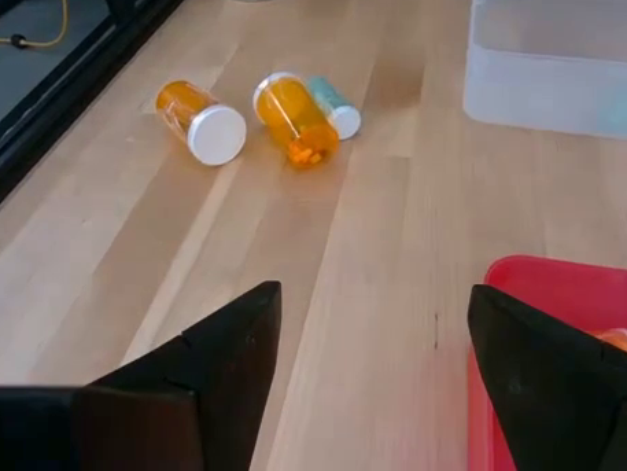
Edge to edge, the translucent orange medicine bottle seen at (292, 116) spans 4.2 centimetres.
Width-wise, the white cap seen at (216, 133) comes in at 4.3 centimetres.
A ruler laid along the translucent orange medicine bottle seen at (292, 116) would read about 7.8 centimetres.
